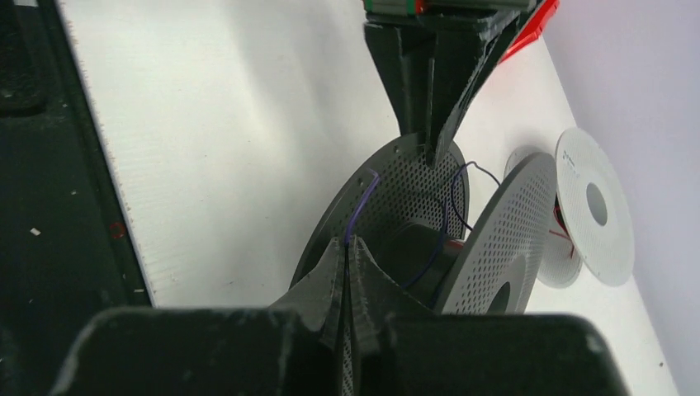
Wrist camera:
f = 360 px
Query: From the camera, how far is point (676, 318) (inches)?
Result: That's 23.9 inches.
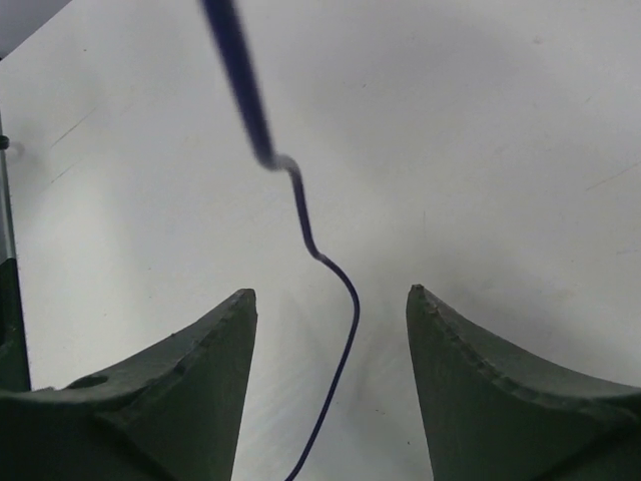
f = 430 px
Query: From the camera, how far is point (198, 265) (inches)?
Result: That's 8.6 inches.
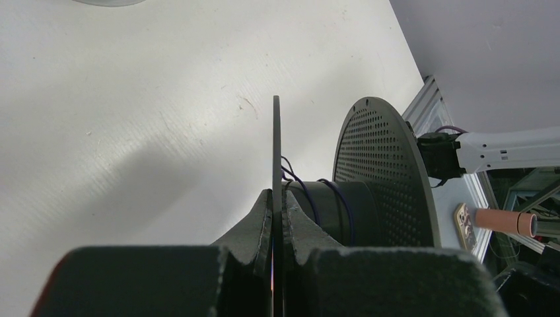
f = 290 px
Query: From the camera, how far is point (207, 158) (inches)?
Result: That's 14.6 inches.
